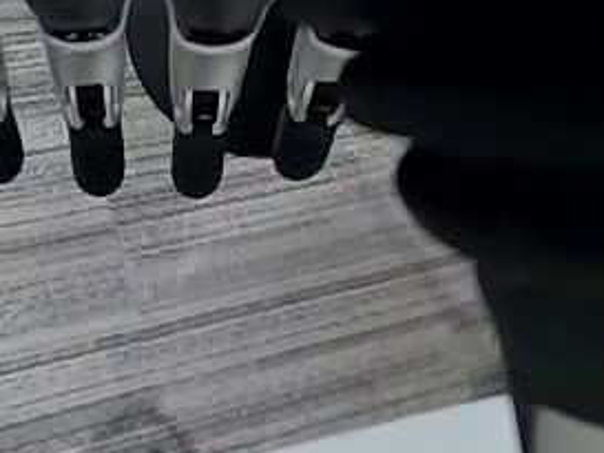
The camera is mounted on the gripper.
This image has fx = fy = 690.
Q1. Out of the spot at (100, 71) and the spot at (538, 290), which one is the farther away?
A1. the spot at (100, 71)

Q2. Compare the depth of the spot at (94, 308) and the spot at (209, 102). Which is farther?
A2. the spot at (94, 308)

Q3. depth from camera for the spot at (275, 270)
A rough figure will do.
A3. 68 centimeters

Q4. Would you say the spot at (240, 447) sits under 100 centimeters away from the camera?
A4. yes

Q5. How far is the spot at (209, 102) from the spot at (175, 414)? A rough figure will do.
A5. 49 centimeters

